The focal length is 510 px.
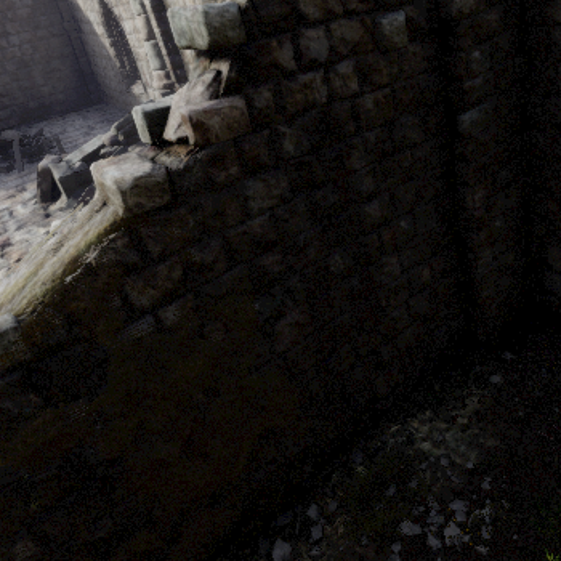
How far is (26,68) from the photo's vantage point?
20.6m

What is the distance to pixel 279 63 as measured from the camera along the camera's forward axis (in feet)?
15.4

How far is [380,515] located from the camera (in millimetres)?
6113

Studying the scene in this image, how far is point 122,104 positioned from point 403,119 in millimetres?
16708

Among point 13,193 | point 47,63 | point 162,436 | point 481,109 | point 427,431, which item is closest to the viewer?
point 162,436

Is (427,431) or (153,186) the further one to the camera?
(427,431)

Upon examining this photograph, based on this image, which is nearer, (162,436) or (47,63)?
(162,436)

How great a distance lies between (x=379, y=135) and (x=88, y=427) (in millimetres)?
4015

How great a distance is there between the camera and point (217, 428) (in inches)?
229

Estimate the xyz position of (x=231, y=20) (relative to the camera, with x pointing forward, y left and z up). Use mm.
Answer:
(4254, 424, 2267)

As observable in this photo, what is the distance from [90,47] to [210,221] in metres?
18.4

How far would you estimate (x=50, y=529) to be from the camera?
5249mm

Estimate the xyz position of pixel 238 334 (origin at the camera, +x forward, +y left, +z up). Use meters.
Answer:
(5.60, 0.39, -0.51)

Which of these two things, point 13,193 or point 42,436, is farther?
point 13,193

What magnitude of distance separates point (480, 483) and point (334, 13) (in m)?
5.60

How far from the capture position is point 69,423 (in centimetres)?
496

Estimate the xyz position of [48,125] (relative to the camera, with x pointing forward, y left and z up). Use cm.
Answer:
(2007, 854, 595)

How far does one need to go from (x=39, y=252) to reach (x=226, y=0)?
2.76 metres

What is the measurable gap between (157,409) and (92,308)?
1.26 m

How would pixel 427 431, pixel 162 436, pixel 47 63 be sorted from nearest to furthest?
pixel 162 436, pixel 427 431, pixel 47 63

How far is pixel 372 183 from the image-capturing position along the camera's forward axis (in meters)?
5.84

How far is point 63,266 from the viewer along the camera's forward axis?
4.58 meters

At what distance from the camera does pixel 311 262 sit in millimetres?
5801
